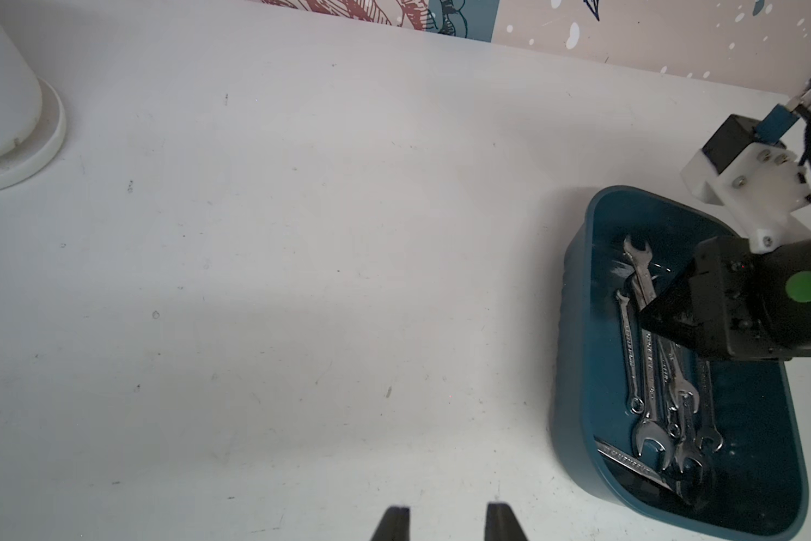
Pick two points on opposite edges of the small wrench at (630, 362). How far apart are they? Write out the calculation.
Actual size ≈ 10.3 cm
Edges: (623, 293), (637, 414)
Size in pixels = √((637 - 623)² + (414 - 293)²) = 122 px
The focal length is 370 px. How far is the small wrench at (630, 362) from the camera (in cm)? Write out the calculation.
Distance from the camera = focal length × actual size / size in pixels = 370 × 10.3 / 122 = 31.2 cm
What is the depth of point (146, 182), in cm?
29.1
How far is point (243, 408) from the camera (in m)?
0.242
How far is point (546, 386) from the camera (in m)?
0.297
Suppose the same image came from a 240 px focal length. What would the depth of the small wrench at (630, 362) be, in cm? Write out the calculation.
Distance from the camera = focal length × actual size / size in pixels = 240 × 10.3 / 122 = 20.3 cm
